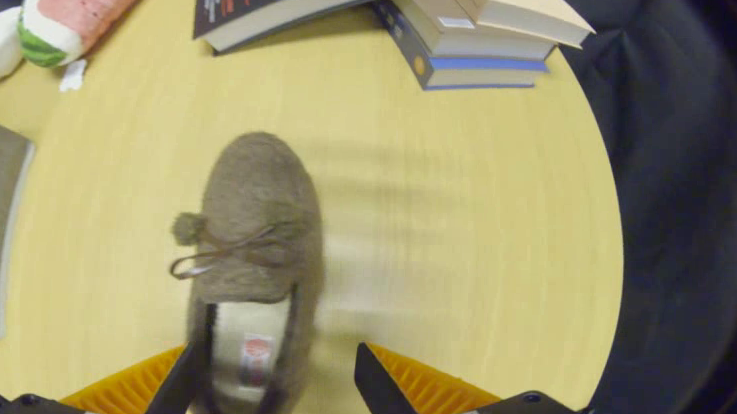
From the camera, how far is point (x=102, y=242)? 8.1 inches.
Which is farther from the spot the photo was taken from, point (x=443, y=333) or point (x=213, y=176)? Point (x=443, y=333).
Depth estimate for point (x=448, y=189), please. 11.0 inches.
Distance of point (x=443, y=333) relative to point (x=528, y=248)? 4.8 inches.
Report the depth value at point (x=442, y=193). 10.9 inches.
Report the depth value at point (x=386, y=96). 11.8 inches.
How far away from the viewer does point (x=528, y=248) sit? 11.0 inches.
